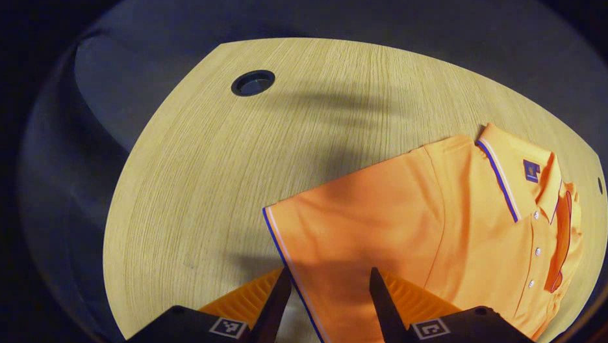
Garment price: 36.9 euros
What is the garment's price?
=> 36.9 euros
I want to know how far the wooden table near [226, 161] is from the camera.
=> Its depth is about 182 mm.
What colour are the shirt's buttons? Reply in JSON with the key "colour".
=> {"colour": "white"}
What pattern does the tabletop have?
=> wood grain
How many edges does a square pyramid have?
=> eight
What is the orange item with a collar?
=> a polo shirt
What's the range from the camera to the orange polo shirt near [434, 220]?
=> The orange polo shirt near [434, 220] sits about 141 mm away.
